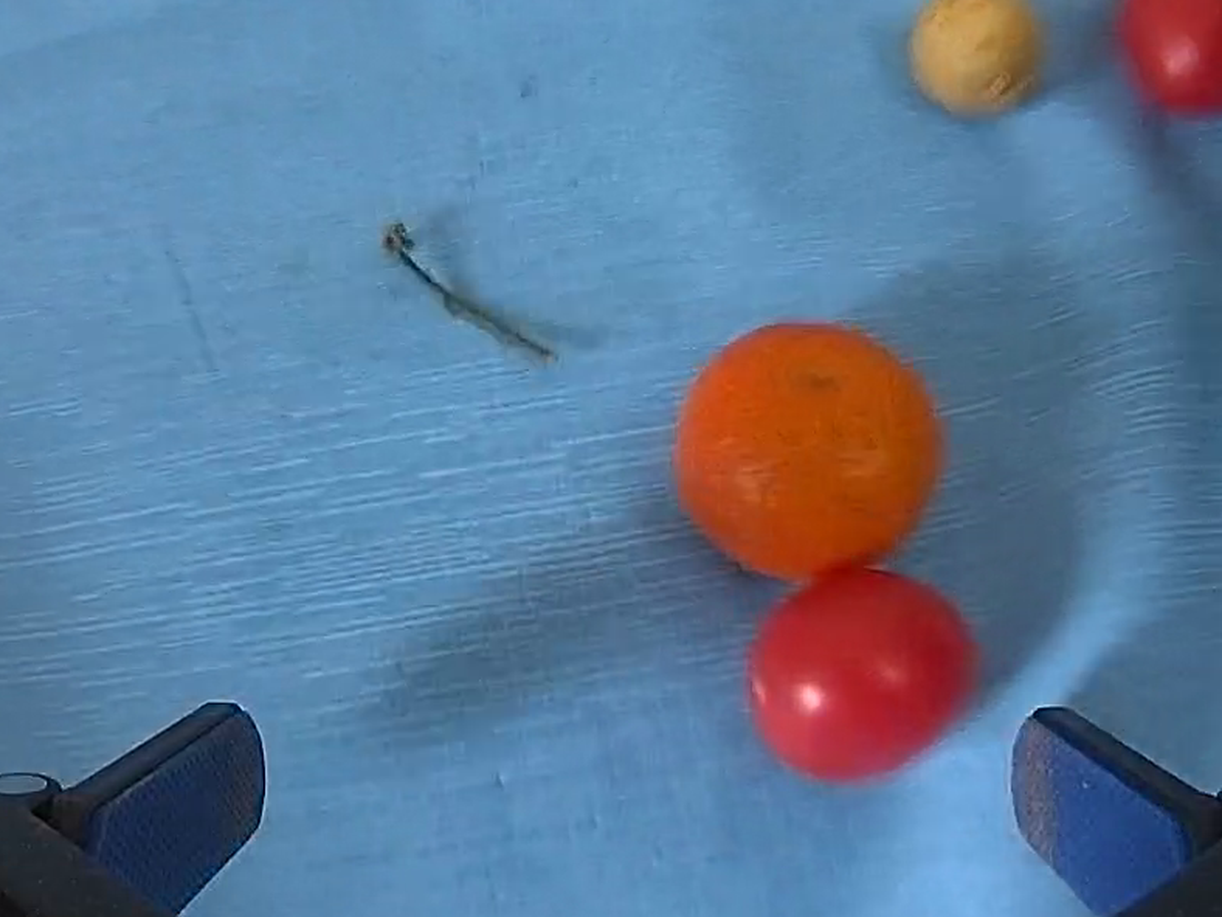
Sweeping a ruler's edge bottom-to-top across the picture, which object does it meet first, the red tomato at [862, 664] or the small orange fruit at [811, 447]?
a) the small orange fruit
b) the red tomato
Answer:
b)
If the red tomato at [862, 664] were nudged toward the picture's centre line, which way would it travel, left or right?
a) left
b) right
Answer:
a)
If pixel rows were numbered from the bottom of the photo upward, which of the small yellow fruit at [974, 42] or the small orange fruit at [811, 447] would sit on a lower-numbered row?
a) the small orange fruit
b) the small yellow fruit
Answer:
a)
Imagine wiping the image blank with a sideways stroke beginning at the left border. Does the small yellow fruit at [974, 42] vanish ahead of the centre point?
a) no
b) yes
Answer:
a)
